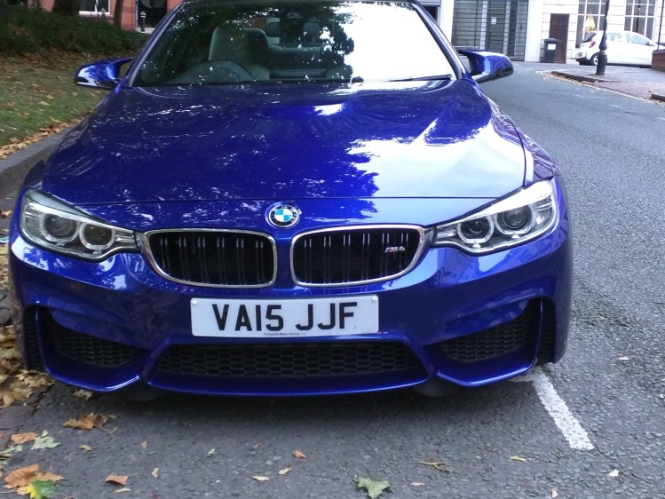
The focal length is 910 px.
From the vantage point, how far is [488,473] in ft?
9.47

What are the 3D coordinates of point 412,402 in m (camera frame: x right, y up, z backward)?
(0.29, -0.55, -3.33)

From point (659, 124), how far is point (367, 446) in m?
12.1

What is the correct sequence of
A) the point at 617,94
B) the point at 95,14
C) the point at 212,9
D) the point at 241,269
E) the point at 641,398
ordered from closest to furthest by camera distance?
the point at 241,269 → the point at 641,398 → the point at 212,9 → the point at 617,94 → the point at 95,14

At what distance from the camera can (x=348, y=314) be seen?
9.37ft

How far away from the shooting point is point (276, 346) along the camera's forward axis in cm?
298

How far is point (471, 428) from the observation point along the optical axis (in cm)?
317

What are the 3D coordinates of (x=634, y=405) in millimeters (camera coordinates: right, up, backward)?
(1101, -566, -3390)

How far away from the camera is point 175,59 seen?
4584mm

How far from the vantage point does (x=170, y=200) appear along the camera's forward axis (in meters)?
2.97

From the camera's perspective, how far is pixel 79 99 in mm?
11238

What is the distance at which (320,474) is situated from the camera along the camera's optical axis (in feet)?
9.41

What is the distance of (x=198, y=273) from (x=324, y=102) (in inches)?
48.6

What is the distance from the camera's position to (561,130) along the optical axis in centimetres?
1212

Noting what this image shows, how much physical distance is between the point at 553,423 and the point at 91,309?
1.63 m

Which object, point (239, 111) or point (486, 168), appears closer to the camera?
point (486, 168)

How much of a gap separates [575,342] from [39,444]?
2265mm

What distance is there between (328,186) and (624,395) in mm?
1423

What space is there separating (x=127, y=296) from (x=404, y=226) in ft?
2.99

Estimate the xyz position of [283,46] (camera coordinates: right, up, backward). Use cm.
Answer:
(-25, 104, -457)

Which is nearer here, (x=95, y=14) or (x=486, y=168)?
(x=486, y=168)

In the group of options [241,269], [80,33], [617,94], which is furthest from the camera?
[617,94]

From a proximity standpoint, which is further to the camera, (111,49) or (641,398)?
(111,49)
